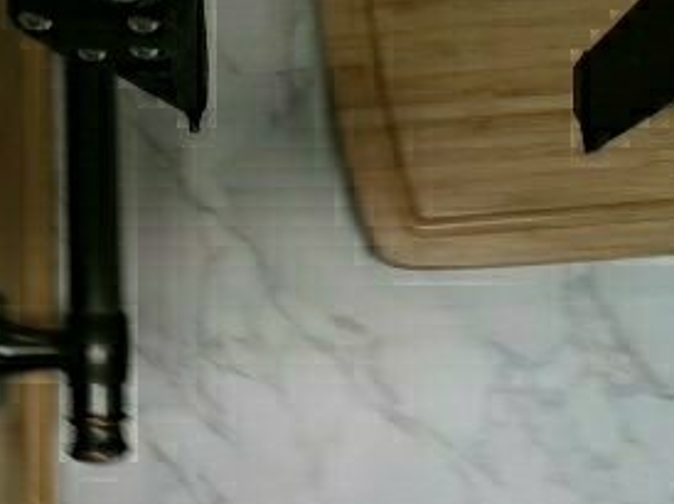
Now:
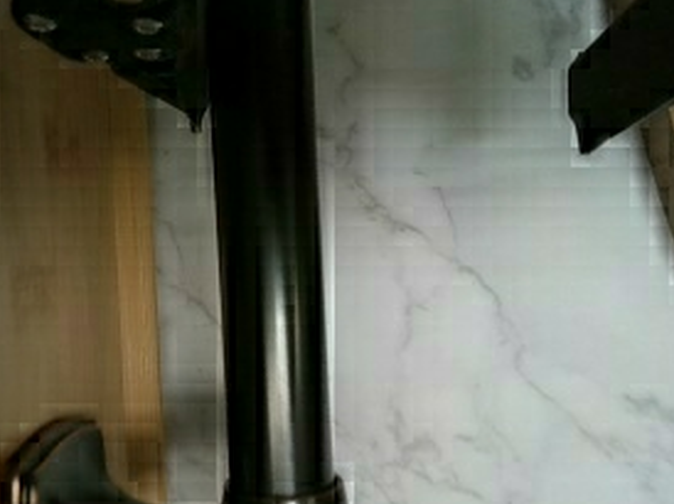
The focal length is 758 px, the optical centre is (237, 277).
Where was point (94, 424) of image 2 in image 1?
[0, 293]
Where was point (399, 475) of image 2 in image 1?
[199, 362]
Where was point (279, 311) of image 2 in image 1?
[95, 221]
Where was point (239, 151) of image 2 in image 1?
[80, 141]
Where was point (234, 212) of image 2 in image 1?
[76, 171]
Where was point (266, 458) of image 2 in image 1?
[85, 294]
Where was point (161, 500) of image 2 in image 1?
[46, 372]
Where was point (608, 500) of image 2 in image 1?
[322, 379]
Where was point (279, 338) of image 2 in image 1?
[95, 234]
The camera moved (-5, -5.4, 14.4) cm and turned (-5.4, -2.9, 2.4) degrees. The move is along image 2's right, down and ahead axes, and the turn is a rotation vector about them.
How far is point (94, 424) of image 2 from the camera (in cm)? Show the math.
Match in image 1: (0, 293)
Lens distortion: small
With the camera's turn undone = (0, 293) rotated by (5.4, 2.9, -2.4) degrees = (40, 231)
Parallax in y = 231 - 424 = -193 px
Pixels from centre = 231 - 277 = -46 px
Depth = (focal length * move down - pixels from centre * move ahead) / parallax = (758 * (-5.4) - (-46) * 14.4) / (-193) = (-4093.2 - (-662.4)) / (-193) = -3430.8 / (-193) = 17.8 cm
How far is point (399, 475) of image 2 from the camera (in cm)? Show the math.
Match in image 1: (199, 362)
Lens distortion: small
With the camera's turn undone = (199, 362) rotated by (5.4, 2.9, -2.4) degrees = (240, 291)
Parallax in y = 291 - 475 = -184 px
Pixels from centre = 291 - 277 = 14 px
Depth = (focal length * move down - pixels from centre * move ahead) / parallax = (758 * (-5.4) - 14 * 14.4) / (-184) = (-4093.2 - 201.6) / (-184) = -4294.8 / (-184) = 23.3 cm
